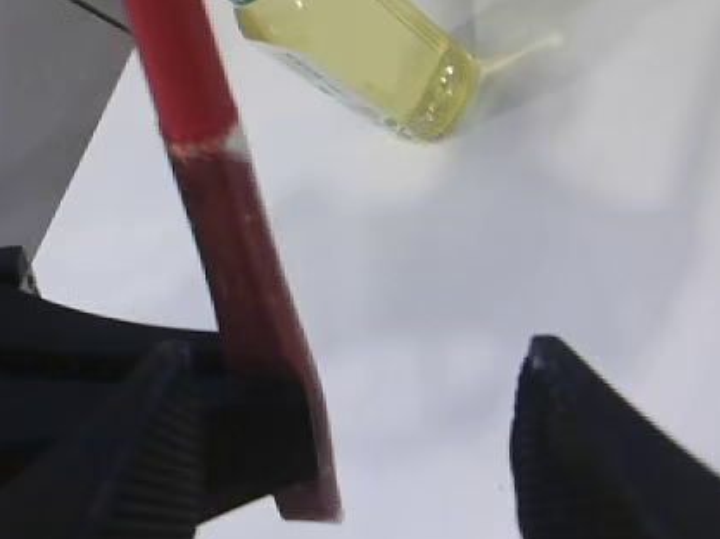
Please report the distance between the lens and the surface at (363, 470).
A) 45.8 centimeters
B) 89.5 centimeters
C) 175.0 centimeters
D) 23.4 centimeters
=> A
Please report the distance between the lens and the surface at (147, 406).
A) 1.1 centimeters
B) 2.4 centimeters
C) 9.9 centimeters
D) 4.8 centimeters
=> C
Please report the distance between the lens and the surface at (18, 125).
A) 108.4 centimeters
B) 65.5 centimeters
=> A
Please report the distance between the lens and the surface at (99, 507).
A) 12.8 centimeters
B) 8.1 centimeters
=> B
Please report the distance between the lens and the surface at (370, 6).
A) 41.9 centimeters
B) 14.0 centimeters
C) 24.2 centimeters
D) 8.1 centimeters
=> A
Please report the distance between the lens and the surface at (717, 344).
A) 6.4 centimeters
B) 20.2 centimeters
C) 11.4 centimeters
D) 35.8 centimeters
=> D
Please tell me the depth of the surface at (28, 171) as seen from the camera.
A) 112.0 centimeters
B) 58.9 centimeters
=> A
